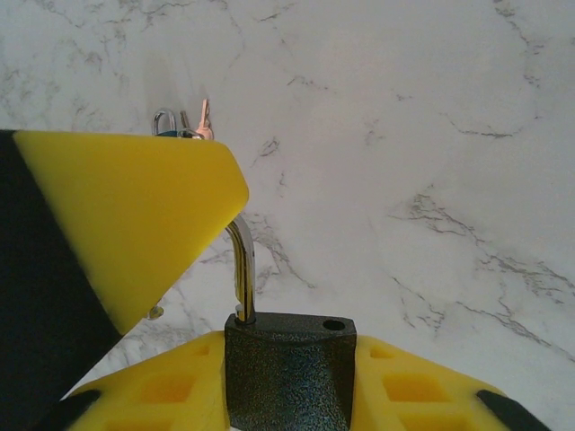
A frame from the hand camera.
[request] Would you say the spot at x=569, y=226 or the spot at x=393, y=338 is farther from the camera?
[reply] The spot at x=393, y=338.
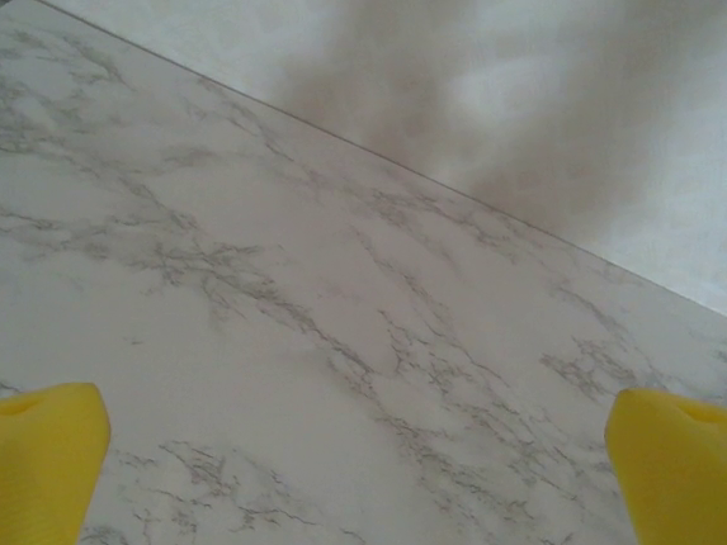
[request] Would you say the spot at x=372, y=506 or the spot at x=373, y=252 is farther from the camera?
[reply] The spot at x=373, y=252.
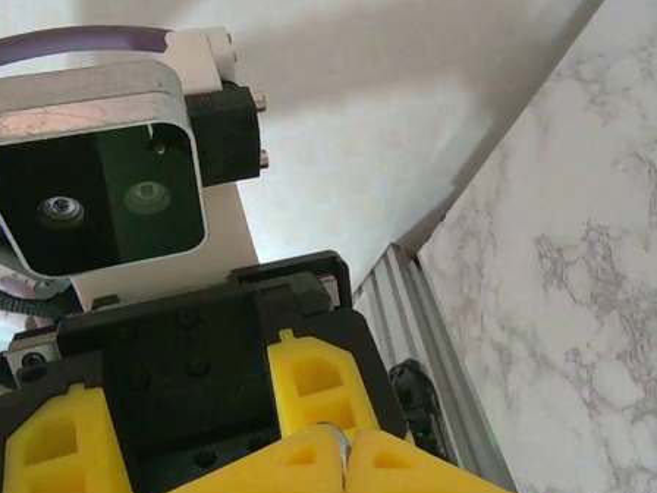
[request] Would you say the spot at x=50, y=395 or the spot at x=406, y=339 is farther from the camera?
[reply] The spot at x=406, y=339.
